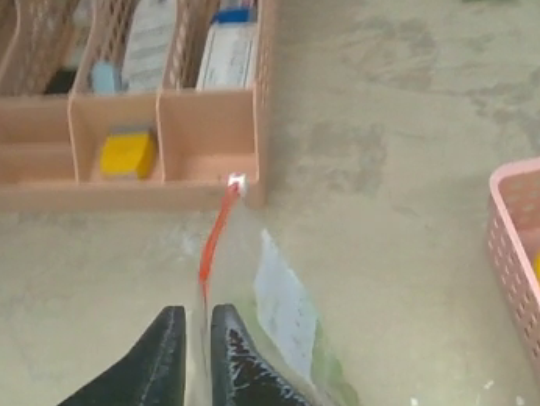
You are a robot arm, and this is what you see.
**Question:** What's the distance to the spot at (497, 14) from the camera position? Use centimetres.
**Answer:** 63.6 centimetres

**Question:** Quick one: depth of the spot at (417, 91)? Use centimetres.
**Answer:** 59.3 centimetres

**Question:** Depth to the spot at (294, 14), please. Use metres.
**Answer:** 0.676 metres

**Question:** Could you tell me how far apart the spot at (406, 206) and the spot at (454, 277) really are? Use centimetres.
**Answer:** 7.4 centimetres

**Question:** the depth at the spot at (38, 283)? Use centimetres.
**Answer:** 52.4 centimetres

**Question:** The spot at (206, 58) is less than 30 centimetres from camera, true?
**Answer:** Nope

